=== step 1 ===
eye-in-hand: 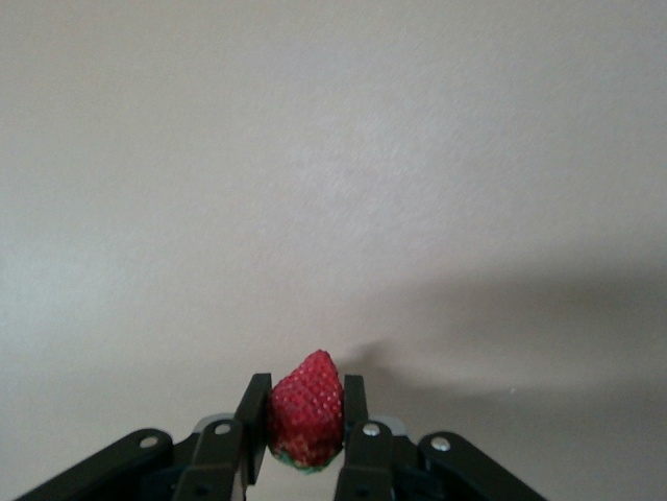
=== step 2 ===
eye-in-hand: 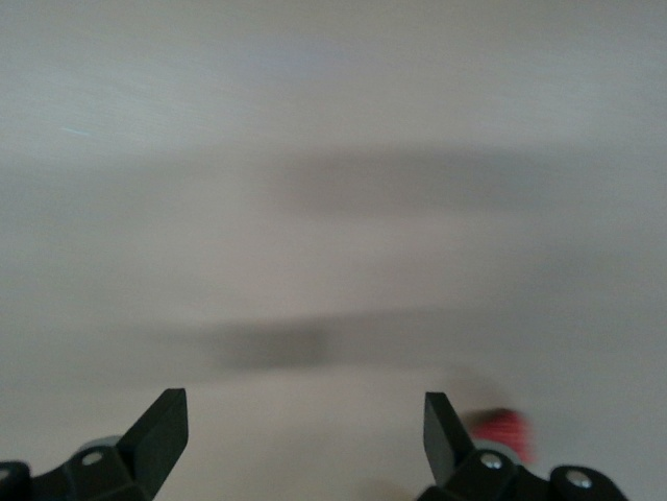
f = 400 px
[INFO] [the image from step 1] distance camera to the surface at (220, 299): 20.1cm
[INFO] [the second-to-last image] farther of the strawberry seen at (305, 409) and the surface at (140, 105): the surface at (140, 105)
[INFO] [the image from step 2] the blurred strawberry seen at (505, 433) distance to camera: 21.7cm
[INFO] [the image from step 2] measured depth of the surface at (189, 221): 19.3cm
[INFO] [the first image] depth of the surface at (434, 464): 10.3cm
